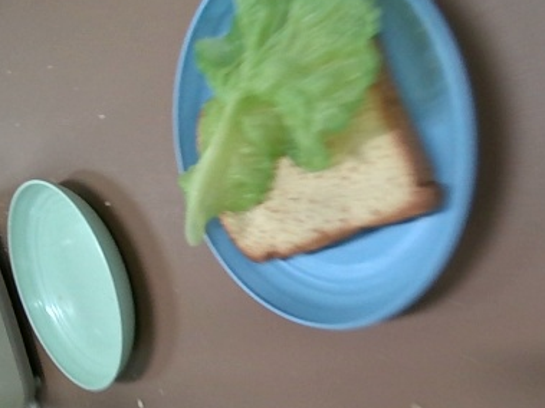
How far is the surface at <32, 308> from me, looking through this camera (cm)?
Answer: The depth is 58.5 centimeters.
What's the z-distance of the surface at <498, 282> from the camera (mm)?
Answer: 251 millimeters or so.
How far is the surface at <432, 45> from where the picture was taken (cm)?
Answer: Roughly 24.3 centimeters from the viewpoint.
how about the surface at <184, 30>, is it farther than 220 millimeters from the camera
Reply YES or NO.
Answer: YES
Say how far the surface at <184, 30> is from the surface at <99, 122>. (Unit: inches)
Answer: Around 5.1 inches, point to point.
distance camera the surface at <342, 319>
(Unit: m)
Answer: It's roughly 0.291 meters from the lens.
